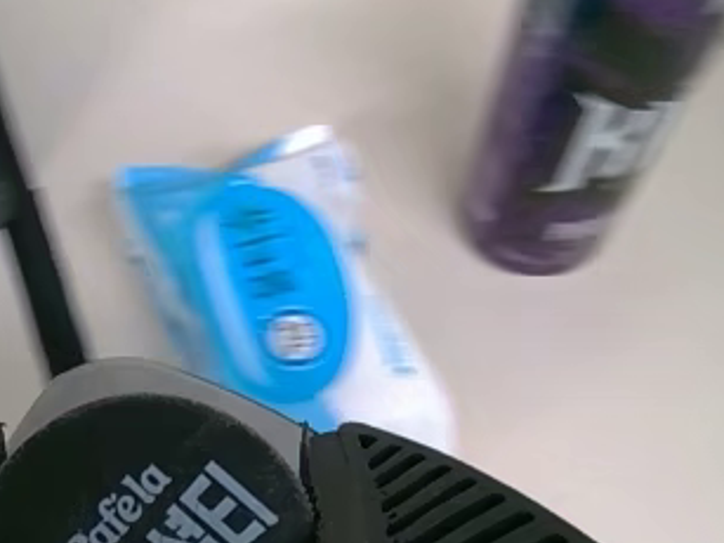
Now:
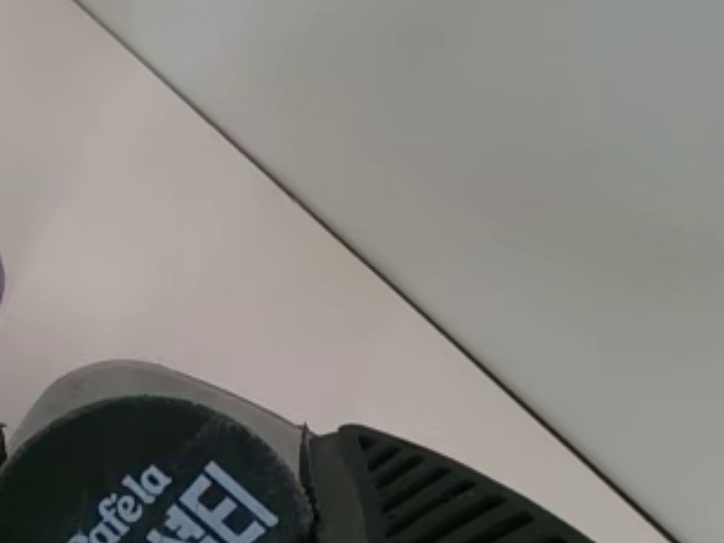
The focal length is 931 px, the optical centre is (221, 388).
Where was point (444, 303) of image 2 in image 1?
out of view
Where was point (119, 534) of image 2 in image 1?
moved
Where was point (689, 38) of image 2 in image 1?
out of view
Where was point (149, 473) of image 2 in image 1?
moved
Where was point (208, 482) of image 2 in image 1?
moved
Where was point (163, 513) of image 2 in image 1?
moved
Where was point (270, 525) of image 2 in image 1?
moved
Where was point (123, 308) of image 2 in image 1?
[698, 284]
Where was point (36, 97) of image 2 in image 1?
hidden
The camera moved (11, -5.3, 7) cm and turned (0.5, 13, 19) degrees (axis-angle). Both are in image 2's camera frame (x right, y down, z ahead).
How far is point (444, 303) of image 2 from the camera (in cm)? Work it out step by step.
In image 1: out of view, so can't triangulate
Depth: about 30.0 cm
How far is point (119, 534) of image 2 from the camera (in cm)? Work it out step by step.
In image 1: it moved, so can't triangulate
Depth: about 9.4 cm
